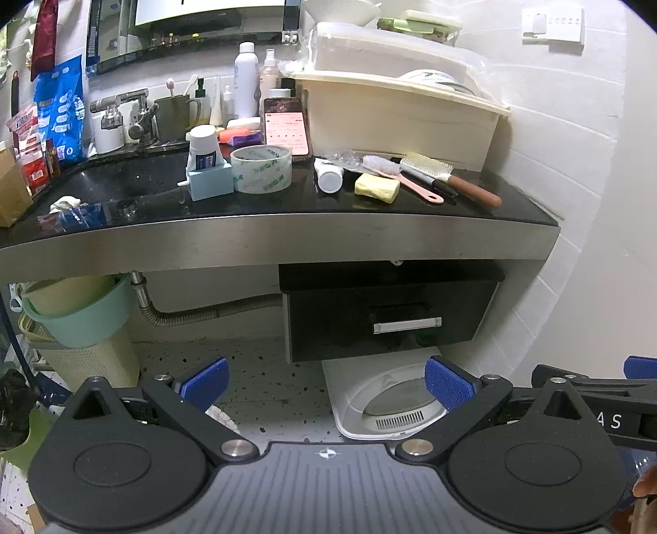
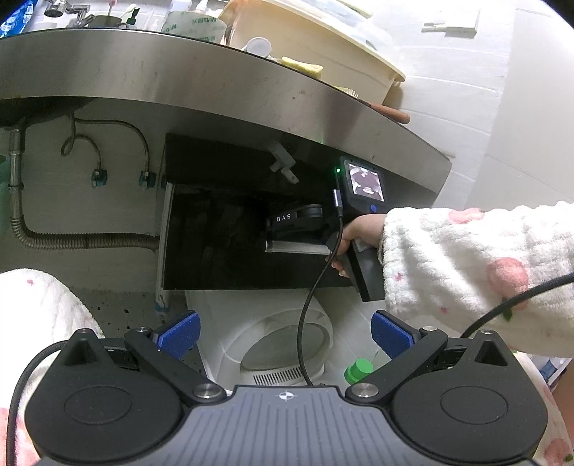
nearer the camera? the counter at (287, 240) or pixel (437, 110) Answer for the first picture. counter at (287, 240)
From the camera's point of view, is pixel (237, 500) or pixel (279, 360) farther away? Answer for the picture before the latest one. pixel (279, 360)
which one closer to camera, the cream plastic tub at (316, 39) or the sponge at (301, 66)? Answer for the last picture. sponge
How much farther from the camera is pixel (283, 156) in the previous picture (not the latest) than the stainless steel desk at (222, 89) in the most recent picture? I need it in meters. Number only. 0.129
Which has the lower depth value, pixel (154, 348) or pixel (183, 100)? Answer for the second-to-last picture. pixel (183, 100)
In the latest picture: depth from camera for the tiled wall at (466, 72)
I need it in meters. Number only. 0.362
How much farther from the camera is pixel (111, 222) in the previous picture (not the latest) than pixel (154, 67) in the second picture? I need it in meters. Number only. 0.114
